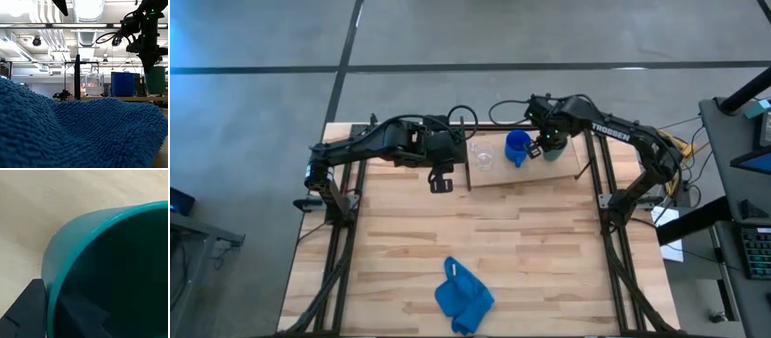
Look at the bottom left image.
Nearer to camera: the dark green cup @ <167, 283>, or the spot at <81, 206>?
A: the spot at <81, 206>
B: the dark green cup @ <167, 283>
B: the dark green cup @ <167, 283>
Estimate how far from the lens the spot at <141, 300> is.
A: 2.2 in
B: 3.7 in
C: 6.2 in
C: 6.2 in
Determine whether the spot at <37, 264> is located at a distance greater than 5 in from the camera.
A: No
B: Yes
B: Yes
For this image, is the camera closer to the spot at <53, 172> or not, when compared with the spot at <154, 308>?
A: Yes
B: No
B: No
